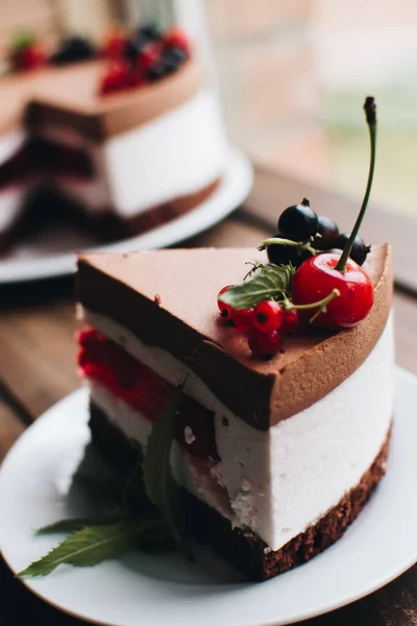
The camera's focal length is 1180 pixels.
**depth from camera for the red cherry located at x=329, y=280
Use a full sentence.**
The camera is separated from the red cherry located at x=329, y=280 by 0.314 meters.

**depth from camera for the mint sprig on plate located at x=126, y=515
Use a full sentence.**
The camera is separated from the mint sprig on plate located at x=126, y=515 by 0.357 meters.

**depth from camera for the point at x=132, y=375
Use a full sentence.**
The camera is separated from the point at x=132, y=375 by 0.380 meters.

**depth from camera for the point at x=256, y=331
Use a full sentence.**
The camera is separated from the point at x=256, y=331 by 0.315 meters.

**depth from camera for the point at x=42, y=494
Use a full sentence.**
The camera is separated from the point at x=42, y=494 by 0.374 meters.

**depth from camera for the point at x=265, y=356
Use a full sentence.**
The camera is separated from the point at x=265, y=356 by 0.316 meters.

